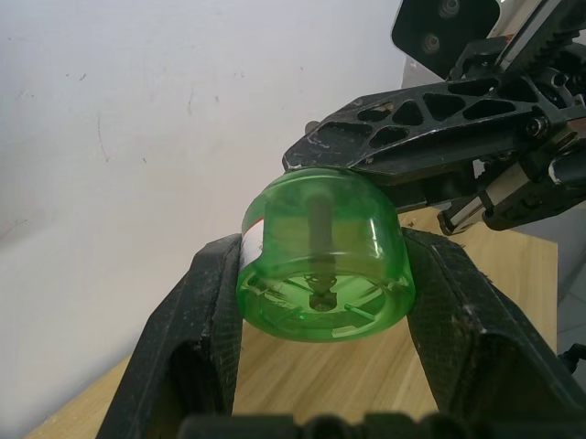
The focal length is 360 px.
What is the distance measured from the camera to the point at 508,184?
10.8 centimetres

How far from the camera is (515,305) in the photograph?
65 millimetres

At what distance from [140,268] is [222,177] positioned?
105mm

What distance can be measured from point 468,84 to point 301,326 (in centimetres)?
8.6

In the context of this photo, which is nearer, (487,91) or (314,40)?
(487,91)

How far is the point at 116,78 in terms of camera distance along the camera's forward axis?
0.220m

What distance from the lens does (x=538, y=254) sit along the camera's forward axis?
0.426 meters

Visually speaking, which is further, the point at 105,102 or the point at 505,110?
the point at 105,102

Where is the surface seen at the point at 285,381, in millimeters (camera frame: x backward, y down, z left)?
(-271, 124, 6)

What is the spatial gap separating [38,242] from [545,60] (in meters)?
0.253

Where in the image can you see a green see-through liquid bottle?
(320, 266)

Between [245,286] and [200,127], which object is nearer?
[245,286]

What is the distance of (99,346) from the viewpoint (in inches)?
10.55

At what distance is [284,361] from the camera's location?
0.941 feet

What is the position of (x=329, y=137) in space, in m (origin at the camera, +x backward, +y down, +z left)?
(-0.098, -0.022, -0.010)

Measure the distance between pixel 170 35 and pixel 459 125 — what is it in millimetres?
219

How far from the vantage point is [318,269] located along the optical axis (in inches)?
2.81

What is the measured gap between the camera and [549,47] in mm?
100
